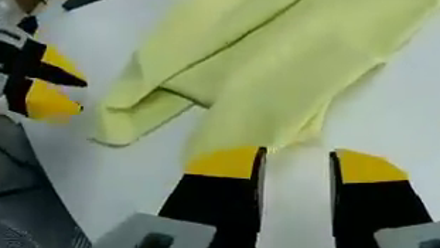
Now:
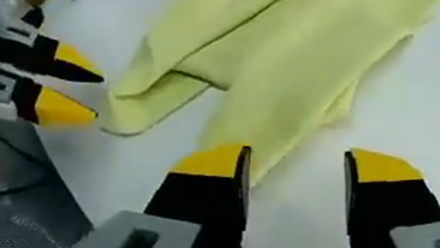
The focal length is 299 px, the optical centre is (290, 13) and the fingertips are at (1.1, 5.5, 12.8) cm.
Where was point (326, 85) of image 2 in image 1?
[300, 106]
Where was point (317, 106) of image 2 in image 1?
[292, 126]
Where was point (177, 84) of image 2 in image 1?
[164, 101]
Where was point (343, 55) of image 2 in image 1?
[317, 80]
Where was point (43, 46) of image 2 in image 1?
[32, 49]
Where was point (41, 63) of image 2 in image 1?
[30, 64]
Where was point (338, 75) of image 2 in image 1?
[312, 98]
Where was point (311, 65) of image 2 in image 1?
[288, 88]
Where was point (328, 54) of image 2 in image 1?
[304, 78]
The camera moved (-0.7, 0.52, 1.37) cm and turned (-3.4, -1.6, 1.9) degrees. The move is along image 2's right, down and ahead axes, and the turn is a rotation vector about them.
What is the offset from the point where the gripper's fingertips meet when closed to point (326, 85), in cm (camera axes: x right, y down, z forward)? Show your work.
In image 1: (300, 106)
Lens distortion: small
With the camera's turn undone = (300, 106) rotated by (3.4, 1.6, -1.9) degrees = (311, 86)
Disparity in x = 311 - 326 = -15 px
Pixels from centre = 311 - 290 = 21 px
Depth = (focal length * move right - pixels from centre * move ahead) / disparity = (299 * (-0.7) - 21 * 1.37) / (-15) = (-209.3 - 28.77) / (-15) = -238.07 / (-15) = 15.9 cm
Right of the camera = (x - centre x) * depth / focal length = (326 - 290) * 15.9 / 299 = 1.9 cm
Down from the camera = (y - centre y) * depth / focal length = (85 - 13) * 15.9 / 299 = 3.8 cm
From the fingertips = (right, down, depth) - fingertips = (1.9, 3.8, 15.9) - (1.1, 5.5, 12.8) = (0.8, -1.7, 3.1) cm
Between the fingers? no
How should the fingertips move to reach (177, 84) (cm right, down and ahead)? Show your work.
In image 1: (164, 101)
Lens distortion: too large to triangulate
Depth by eye: about 20.1 cm
Right of the camera: about -8.1 cm
Down from the camera: about 5.1 cm
From the fingertips = (right, down, depth) - fingertips = (-8.1, 5.1, 20.1) - (1.1, 5.5, 12.8) = (-9.2, -0.4, 7.3) cm
Between the fingers? no
